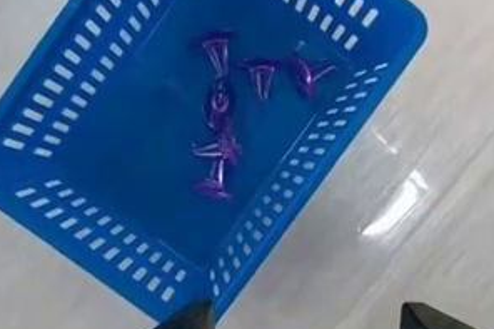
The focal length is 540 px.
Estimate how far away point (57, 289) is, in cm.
26.2
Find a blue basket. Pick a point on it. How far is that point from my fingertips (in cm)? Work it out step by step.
Where the fingertips would meet: at (310, 325), depth ≈ 11.0 cm
Blue basket: at (79, 159), depth ≈ 24.9 cm
Forward = object depth - fingertip depth = 24.9 - 11.0 = 13.9 cm
Right of the fingertips ≈ -9.3 cm
Down from the fingertips ≈ -5.2 cm
Total distance = sqrt(forward^2 + right^2 + down^2) = sqrt(13.9^2 + (-9.3)^2 + (-5.2)^2) = 17.5 cm
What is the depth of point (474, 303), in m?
0.268
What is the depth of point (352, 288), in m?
0.266
